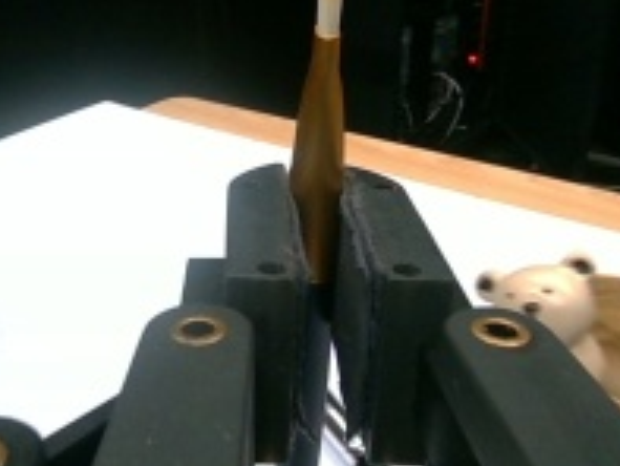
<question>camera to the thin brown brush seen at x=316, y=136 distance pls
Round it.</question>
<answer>Close to 10 cm.</answer>
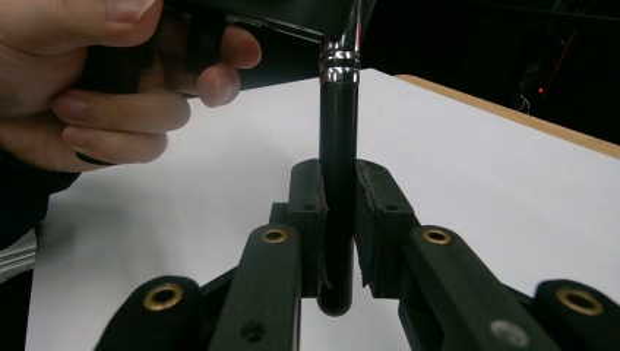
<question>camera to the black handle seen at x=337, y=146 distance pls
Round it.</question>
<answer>Close to 9 cm.</answer>
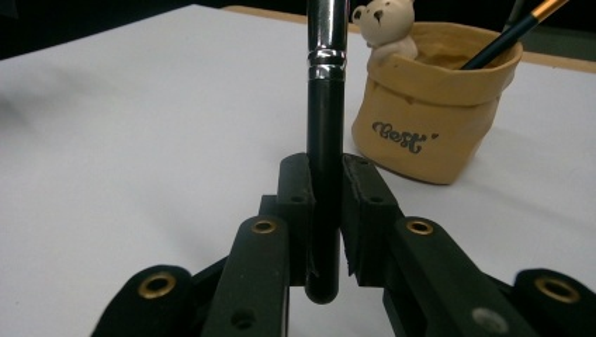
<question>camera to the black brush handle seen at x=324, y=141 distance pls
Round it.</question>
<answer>Close to 9 cm.</answer>
